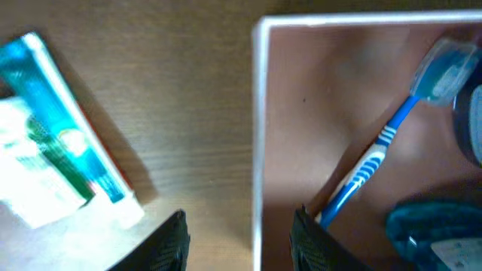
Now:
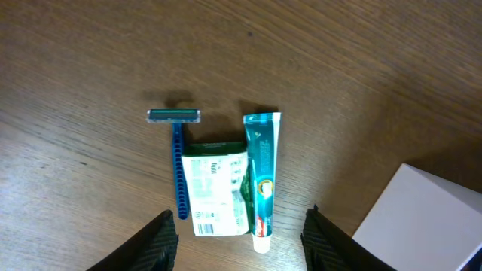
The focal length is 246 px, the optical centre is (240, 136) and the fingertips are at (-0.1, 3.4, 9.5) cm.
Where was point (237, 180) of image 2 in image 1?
[14, 142]
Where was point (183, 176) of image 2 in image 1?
out of view
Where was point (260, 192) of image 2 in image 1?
[66, 148]
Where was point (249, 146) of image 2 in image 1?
[20, 94]
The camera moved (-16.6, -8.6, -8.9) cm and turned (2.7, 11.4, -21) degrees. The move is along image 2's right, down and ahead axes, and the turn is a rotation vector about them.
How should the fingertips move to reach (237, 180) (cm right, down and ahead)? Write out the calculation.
Match in image 1: (14, 142)
Lens distortion: small
Corrected for the turn = (14, 142) rotated by (-2.7, -11.4, 21) degrees = (-80, 45)
Shift in x = -80 - 237 = -317 px
Pixels from centre = -80 - 240 = -320 px
Depth = (focal length * move right - pixels from centre * move ahead) / shift = (246 * (-16.6) - (-320) * (-8.9)) / (-317) = (-4083.6 - 2848) / (-317) = -6931.6 / (-317) = 21.9 cm
Right of the camera = (x - centre x) * depth / focal length = (237 - 240) * 21.9 / 246 = -0.3 cm
Down from the camera = (y - centre y) * depth / focal length = (180 - 136) * 21.9 / 246 = 3.9 cm
Offset = (right, down, depth) - fingertips = (-0.3, 3.9, 21.9) - (-0.1, 3.4, 9.5) = (-0.2, 0.5, 12.4) cm
Between the fingers? no
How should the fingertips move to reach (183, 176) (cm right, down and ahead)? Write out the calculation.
Match in image 1: out of view, so can't triangulate
Depth: about 23.3 cm
Right of the camera = (x - centre x) * depth / focal length = (183 - 240) * 23.3 / 246 = -5.4 cm
Down from the camera = (y - centre y) * depth / focal length = (176 - 136) * 23.3 / 246 = 3.8 cm
Offset = (right, down, depth) - fingertips = (-5.4, 3.8, 23.3) - (-0.1, 3.4, 9.5) = (-5.3, 0.4, 13.8) cm
Between the fingers? no
